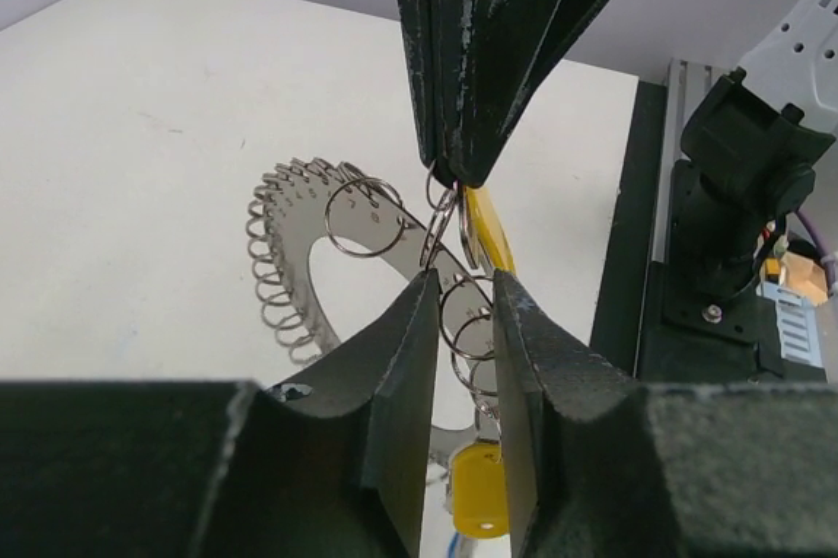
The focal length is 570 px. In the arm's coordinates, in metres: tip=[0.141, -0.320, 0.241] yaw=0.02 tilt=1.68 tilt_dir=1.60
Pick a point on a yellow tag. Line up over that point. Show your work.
Yellow tag: at (481, 236)
Spot straight below the gripper: (439, 550)
Offset right in the picture ≈ 0.005 m
Offset up in the picture ≈ 0.016 m
Picture right, in the arm's axes = (cos(yaw), sin(yaw)) = (cos(0.02), sin(0.02)) = (1.000, 0.020)
Picture up, in the arm's axes = (-sin(yaw), cos(yaw)) = (-0.020, 1.000)
Move = offset right × picture right + offset up × picture up = 0.005 × (1.000, 0.020) + 0.016 × (-0.020, 1.000) = (0.005, 0.016) m
Goal = tip + move = (0.141, -0.320) + (0.005, 0.016) = (0.146, -0.304) m
Distance to move = √(0.005² + 0.016²) = 0.017 m
Lined up before moving (within 0.02 m)? 0.017 < 0.02, so yes
